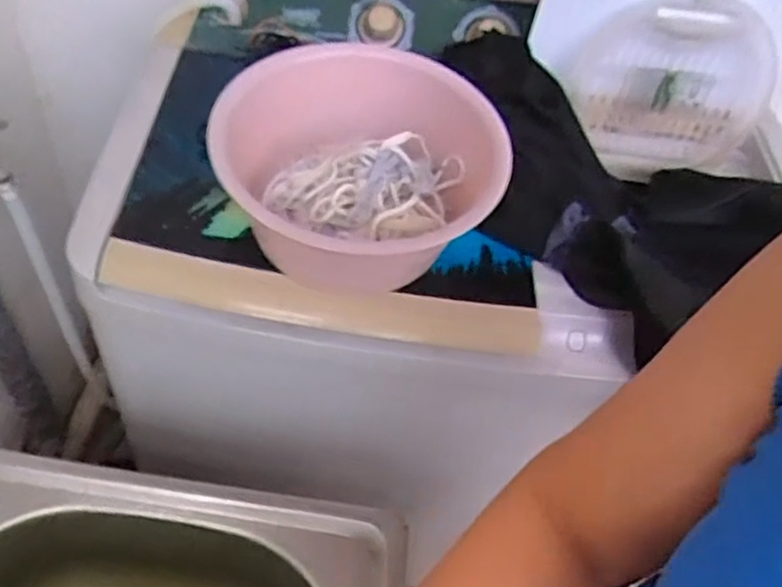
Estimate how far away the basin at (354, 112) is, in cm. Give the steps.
Edges: (208, 160), (512, 160)
Physical size ≈ 29.1 cm
Size in pixels = 512 − 208 = 304 px
Focal length ≈ 660 px
Depth = focal length × physical size / size in pixels = 660 × 29.1 / 304 = 63.2 cm
